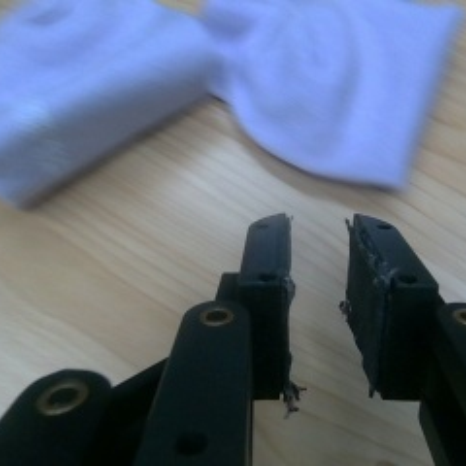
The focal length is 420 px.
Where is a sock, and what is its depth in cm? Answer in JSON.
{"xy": [327, 76], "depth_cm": 15.0}
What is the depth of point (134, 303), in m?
0.14
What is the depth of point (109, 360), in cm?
12.8
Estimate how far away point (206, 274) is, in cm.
14.0
